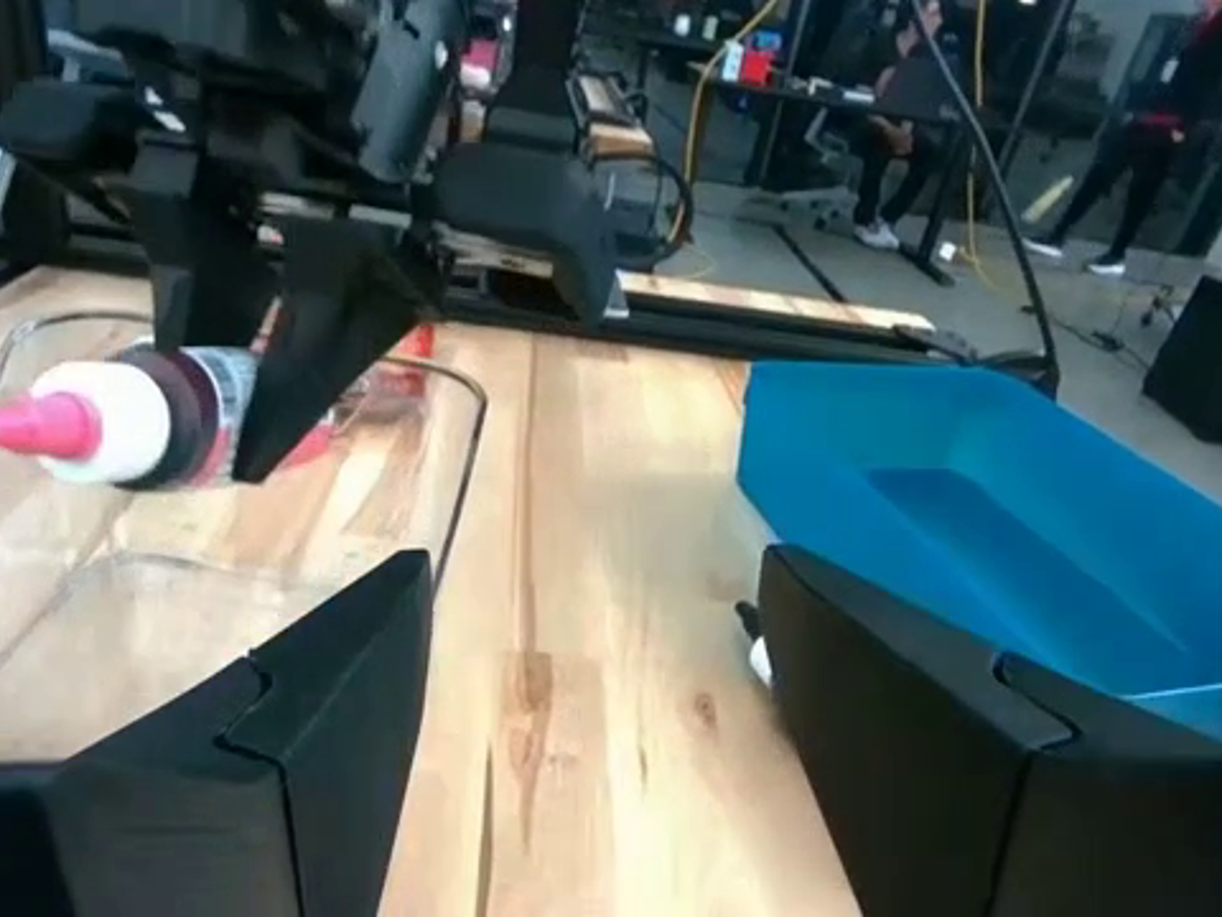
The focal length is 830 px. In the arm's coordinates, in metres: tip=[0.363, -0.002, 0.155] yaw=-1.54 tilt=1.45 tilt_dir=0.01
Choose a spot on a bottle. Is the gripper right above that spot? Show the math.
Bottle: at (146, 419)
Spot straight below the gripper: below the image
Error right in the image ≈ -0.095 m
Error up in the image ≈ 0.077 m
Image right, in the arm's axes = (cos(yaw), sin(yaw)) = (cos(-1.54), sin(-1.54)) = (0.031, -1.000)
Image up, in the arm's axes = (-sin(yaw), cos(yaw)) = (1.000, 0.031)
Move = error right * image right + error up * image up = -0.095 * (0.031, -1.000) + 0.077 * (1.000, 0.031) = (0.074, 0.097) m
New position = tip + move = (0.363, -0.002) + (0.074, 0.097) = (0.437, 0.095) m
Distance to move = sqrt(0.074^2 + 0.097^2) = 0.122 m
Lined up (within 0.02 m)? 0.122 >= 0.02, so no
